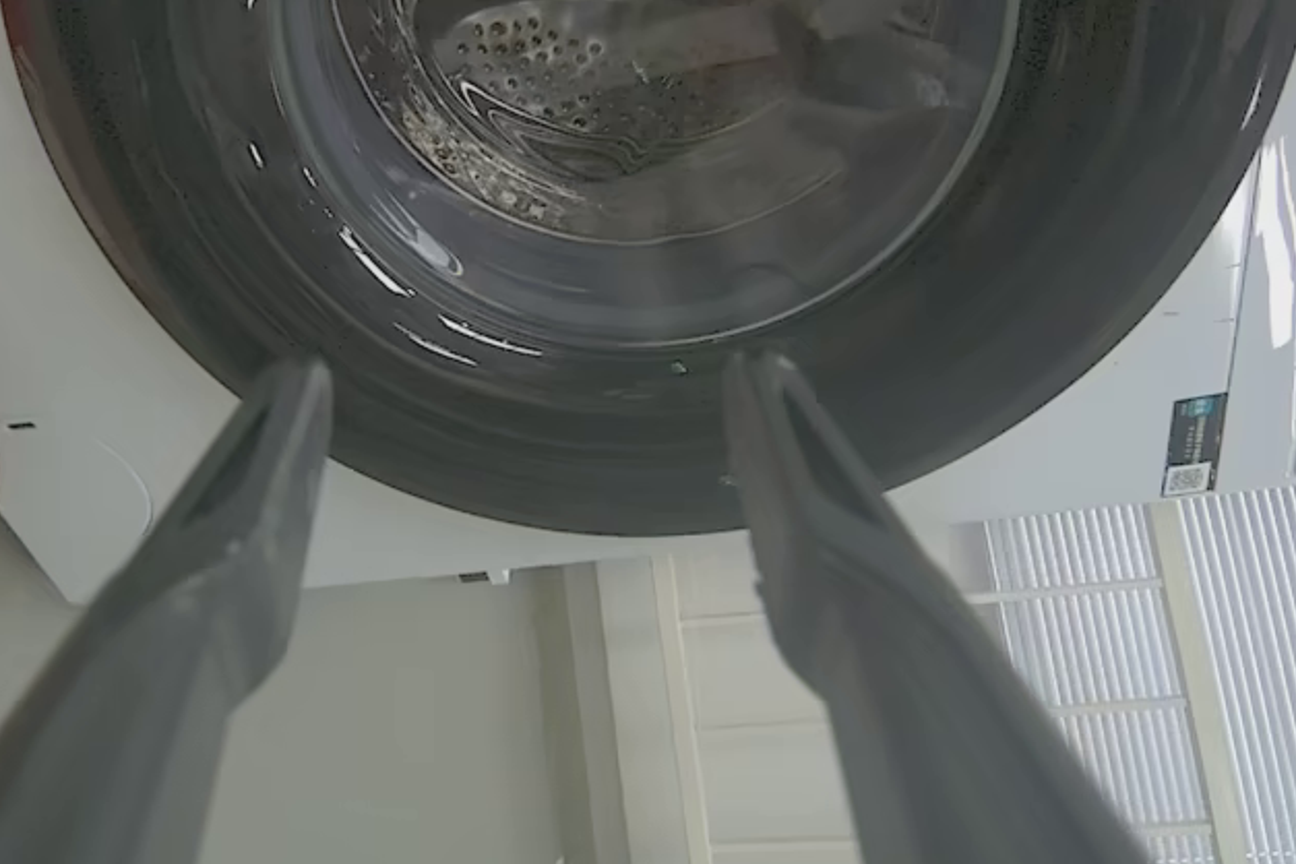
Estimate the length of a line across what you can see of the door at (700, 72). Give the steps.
Real size: about 49.1 cm
Edges: (19, 72), (1286, 72)
Apparent size = 1286 - 19 = 1267 px
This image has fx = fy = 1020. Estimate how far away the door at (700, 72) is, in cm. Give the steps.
Depth = focal length * real size / apparent size = 1020 * 49.1 / 1267 = 39.5 cm
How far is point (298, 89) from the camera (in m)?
0.453
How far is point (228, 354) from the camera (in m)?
0.482
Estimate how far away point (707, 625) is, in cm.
196.1
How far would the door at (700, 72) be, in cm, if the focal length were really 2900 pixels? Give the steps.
Depth = focal length * real size / apparent size = 2900 * 49.1 / 1267 = 112.4 cm
